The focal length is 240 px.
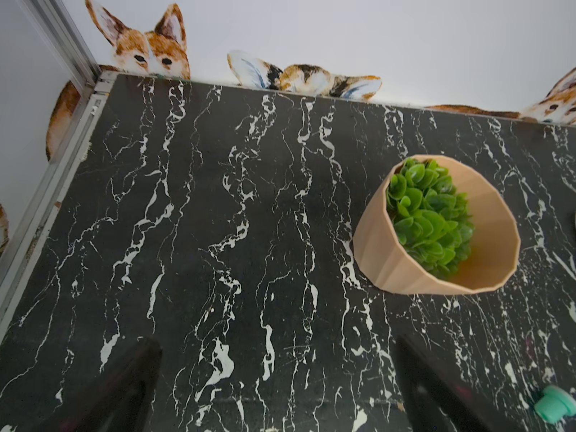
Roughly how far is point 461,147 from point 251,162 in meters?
0.379

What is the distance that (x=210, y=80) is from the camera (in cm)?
44.2

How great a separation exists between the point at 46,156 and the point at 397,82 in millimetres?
612

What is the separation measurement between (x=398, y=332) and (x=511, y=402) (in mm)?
141

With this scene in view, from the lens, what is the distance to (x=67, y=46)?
368 millimetres

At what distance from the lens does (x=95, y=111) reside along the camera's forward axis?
14.83 inches

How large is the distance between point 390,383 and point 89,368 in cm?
32.5

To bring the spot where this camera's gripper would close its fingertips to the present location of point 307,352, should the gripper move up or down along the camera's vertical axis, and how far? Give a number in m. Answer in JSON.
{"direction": "down", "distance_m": 0.099}

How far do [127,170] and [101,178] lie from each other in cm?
3.4

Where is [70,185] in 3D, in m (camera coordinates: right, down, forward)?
(-0.297, -0.039, 0.318)

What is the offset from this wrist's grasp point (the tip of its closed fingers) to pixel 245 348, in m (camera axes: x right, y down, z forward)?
(-0.045, 0.091, 0.178)

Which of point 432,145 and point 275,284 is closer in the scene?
point 275,284

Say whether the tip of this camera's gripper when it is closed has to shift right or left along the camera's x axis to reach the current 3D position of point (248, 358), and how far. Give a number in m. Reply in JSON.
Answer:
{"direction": "left", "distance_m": 0.041}

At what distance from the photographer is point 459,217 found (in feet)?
0.820

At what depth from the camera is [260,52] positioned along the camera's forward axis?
405mm

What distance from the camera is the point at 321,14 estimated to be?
361 millimetres

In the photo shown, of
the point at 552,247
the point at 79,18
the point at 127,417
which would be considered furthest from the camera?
the point at 552,247

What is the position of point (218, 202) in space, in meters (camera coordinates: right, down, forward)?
(-0.098, -0.018, 0.338)

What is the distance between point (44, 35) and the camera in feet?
1.118

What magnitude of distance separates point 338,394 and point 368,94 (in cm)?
46.8

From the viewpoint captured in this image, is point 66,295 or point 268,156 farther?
point 268,156

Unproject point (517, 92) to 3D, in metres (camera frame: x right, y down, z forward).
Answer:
(0.441, -0.222, 0.476)

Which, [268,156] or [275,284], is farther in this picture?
[268,156]

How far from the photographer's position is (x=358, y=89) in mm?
468

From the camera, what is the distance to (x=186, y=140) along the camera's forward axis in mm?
371

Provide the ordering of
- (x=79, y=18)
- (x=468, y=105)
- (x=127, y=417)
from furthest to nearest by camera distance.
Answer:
(x=468, y=105)
(x=79, y=18)
(x=127, y=417)

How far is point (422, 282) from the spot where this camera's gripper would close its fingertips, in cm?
17.8
